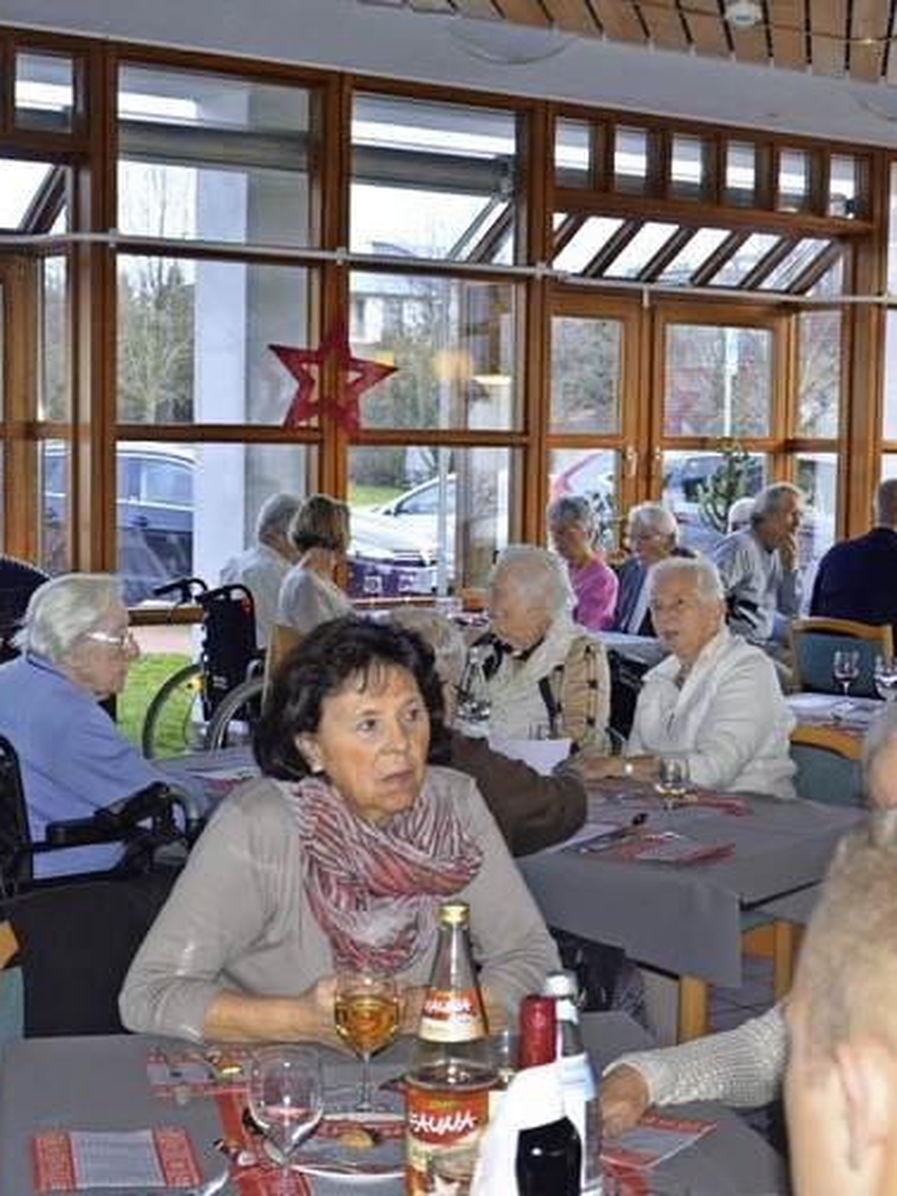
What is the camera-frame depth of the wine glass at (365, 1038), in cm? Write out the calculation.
Opposite edges: (367, 968), (367, 1111)
Real span across the view ≈ 19.2 cm
Span in the image = 1111 − 968 = 143 px
Focal length ≈ 1890 px
Distance = focal length × real span ÷ span in the image = 1890 × 19.2 ÷ 143 = 253.8 cm
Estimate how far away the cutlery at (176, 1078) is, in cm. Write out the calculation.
Opposite edges: (173, 1049), (184, 1106)
Real span across the view ≈ 8.2 cm
Span in the image = √((184 − 173)² + (1106 − 1049)²) = 58 px
Distance = focal length × real span ÷ span in the image = 1890 × 8.2 ÷ 58 = 267.2 cm
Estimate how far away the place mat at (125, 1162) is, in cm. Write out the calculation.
Opposite edges: (29, 1164), (197, 1156)
Real span across the view ≈ 20.7 cm
Span in the image = √((197 − 29)² + (1164 − 1156)²) = 168 px
Distance = focal length × real span ÷ span in the image = 1890 × 20.7 ÷ 168 = 232.9 cm
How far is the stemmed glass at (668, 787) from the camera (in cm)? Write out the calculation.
Opposite edges: (671, 756), (671, 811)
Real span across the view ≈ 13.9 cm
Span in the image = 811 − 756 = 55 px
Distance = focal length × real span ÷ span in the image = 1890 × 13.9 ÷ 55 = 477.7 cm
